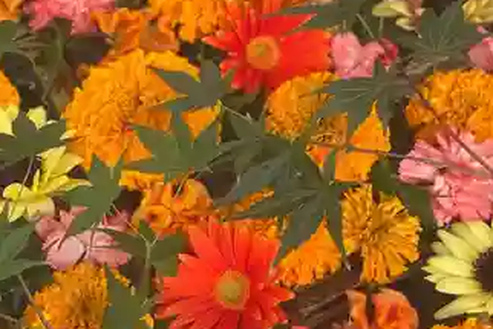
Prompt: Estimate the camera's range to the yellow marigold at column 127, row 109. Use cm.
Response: 74.4 cm

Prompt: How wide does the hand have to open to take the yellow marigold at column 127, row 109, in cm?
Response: 7.6 cm

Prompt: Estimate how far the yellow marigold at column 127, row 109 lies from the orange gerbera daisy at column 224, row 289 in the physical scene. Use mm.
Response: 113 mm

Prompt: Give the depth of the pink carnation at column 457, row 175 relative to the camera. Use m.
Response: 0.722 m

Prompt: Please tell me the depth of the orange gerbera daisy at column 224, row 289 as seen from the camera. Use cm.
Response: 69.5 cm

